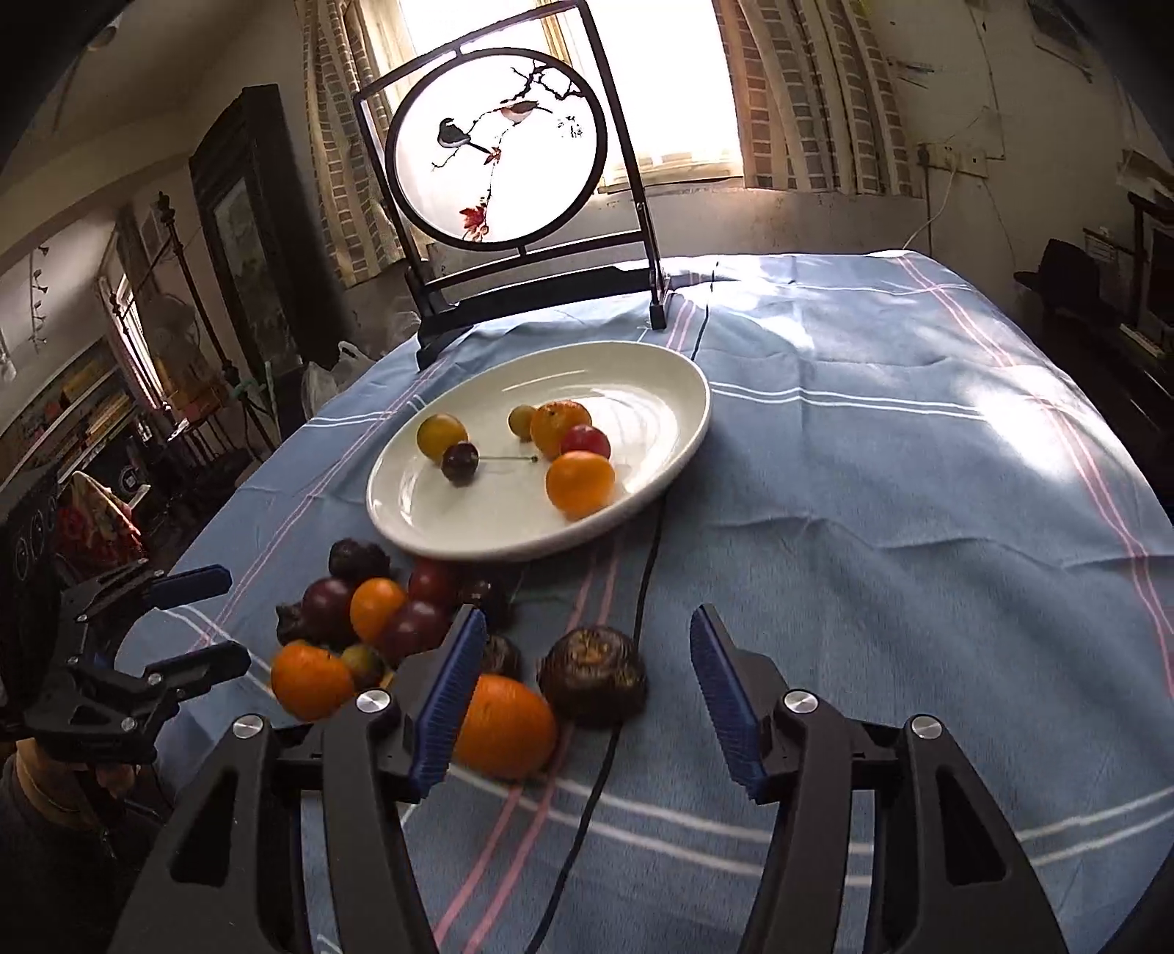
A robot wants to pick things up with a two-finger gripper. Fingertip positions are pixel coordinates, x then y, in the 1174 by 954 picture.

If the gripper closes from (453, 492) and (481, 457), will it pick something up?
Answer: Yes

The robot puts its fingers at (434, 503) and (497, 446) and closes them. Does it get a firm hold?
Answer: Yes

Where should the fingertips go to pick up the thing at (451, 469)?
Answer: [[449, 492], [483, 456]]

